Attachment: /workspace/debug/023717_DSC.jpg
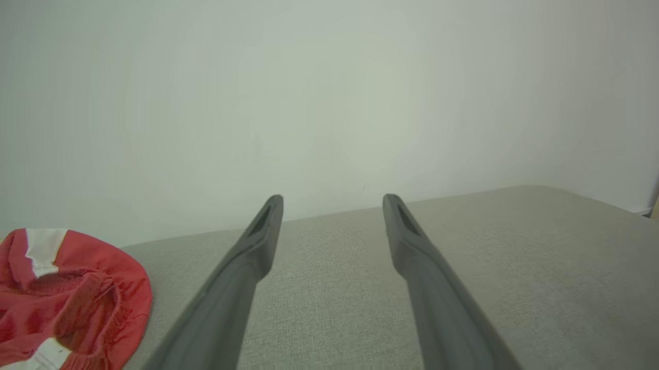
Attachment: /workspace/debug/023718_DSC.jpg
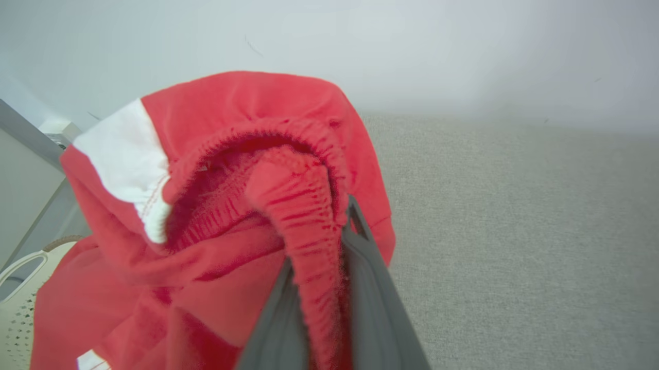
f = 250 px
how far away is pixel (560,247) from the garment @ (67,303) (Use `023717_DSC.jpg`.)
About 23.9 inches.
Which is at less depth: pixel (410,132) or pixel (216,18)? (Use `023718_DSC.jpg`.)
Pixel (410,132).
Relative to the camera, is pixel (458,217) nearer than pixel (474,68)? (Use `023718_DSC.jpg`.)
Yes.
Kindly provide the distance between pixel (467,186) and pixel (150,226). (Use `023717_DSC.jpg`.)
About 35.5 inches.
